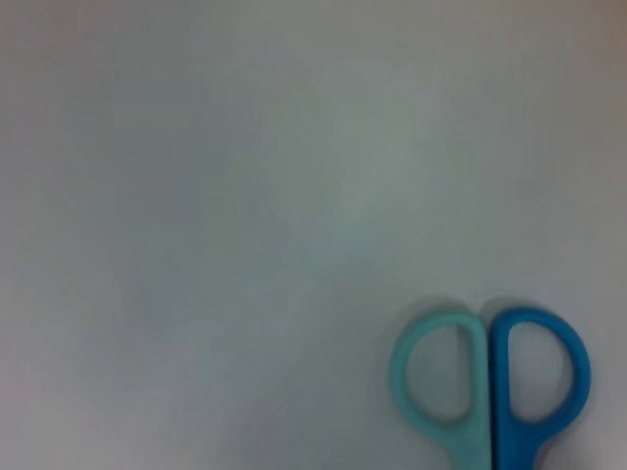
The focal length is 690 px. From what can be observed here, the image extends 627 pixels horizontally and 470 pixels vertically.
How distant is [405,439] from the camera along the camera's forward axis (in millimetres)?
188

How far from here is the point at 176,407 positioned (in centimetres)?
19.2

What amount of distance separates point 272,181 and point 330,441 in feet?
0.241

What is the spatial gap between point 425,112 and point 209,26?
0.065m

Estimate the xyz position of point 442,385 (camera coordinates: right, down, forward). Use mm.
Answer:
(35, 41, 188)

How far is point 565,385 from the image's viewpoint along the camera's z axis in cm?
18.6

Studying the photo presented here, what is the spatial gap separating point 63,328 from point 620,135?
16.2 centimetres

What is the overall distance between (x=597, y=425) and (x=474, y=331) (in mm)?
42

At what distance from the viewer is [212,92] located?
0.197 m

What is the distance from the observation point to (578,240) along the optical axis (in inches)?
7.42

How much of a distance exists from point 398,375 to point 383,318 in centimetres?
1.6

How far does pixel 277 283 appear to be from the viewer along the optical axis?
192mm

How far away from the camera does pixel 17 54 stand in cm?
20.0

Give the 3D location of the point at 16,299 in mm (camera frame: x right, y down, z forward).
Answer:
(-82, 18, 196)

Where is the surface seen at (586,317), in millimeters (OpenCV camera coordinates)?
(74, 22, 187)

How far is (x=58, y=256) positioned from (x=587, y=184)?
0.484 feet

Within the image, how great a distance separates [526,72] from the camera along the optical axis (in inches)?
7.56

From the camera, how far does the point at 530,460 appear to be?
0.180m
